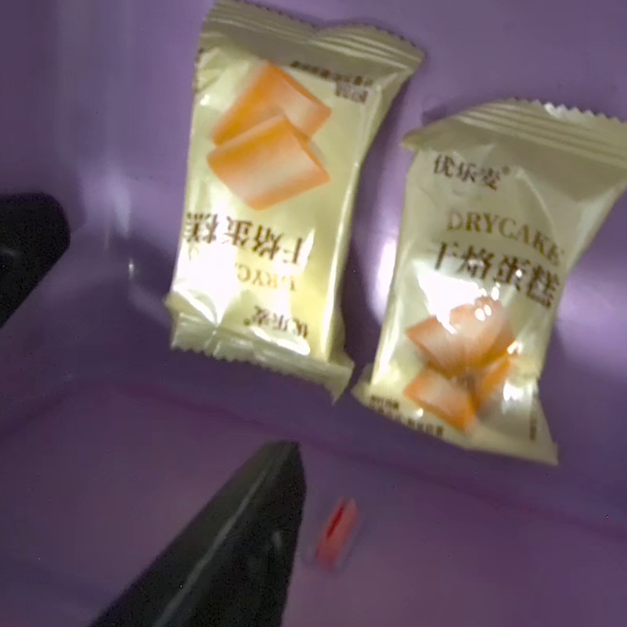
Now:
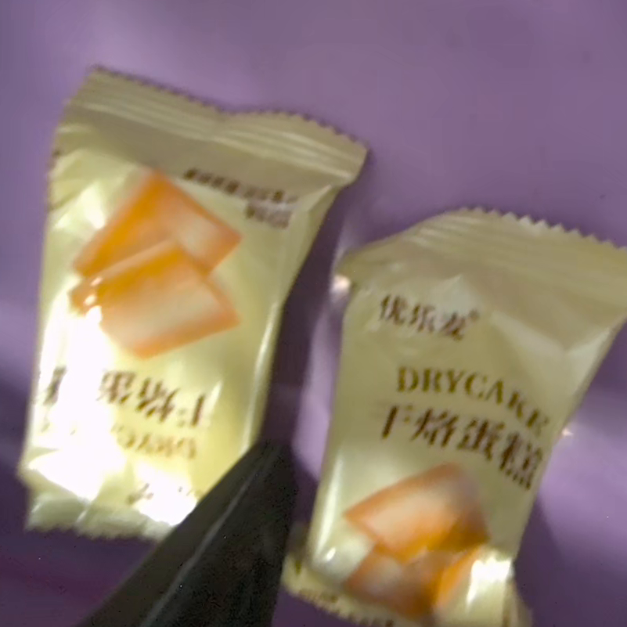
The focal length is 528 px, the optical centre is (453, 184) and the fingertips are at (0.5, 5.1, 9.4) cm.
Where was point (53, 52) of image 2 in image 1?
out of view
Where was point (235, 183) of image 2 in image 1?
[327, 71]
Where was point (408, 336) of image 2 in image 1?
[455, 187]
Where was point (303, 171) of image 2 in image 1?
[376, 64]
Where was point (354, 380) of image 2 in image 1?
[414, 222]
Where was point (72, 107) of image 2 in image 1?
[208, 22]
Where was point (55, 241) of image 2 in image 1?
[199, 116]
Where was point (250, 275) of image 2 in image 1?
[337, 142]
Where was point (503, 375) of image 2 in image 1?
[528, 219]
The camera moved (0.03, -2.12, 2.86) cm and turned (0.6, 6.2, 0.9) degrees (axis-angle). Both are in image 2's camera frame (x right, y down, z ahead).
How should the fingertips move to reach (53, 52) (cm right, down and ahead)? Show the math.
In image 1: out of view, so can't triangulate
Depth ~ 10.5 cm
Right of the camera ~ -8.0 cm
Down from the camera ~ -2.4 cm
Offset = (right, down, depth) - fingertips = (-8.0, -2.4, 10.5) - (0.5, 5.1, 9.4) = (-8.5, -7.5, 1.1) cm
Would the fingertips close on that exact spot? no
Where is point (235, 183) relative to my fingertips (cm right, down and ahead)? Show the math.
In image 1: (327, 71)
Lens distortion: small, but non-square pixels can throw off triangulation
Depth ~ 9.9 cm
Right of the camera = (x - centre x) * depth / focal length = (235 - 453) * 9.9 / 528 = -4.1 cm
Down from the camera = (y - centre y) * depth / focal length = (183 - 184) * 9.9 / 528 = 0.0 cm
Offset = (right, down, depth) - fingertips = (-4.1, 0.0, 9.9) - (0.5, 5.1, 9.4) = (-4.6, -5.1, 0.5) cm
Would the fingertips close on that exact spot? no
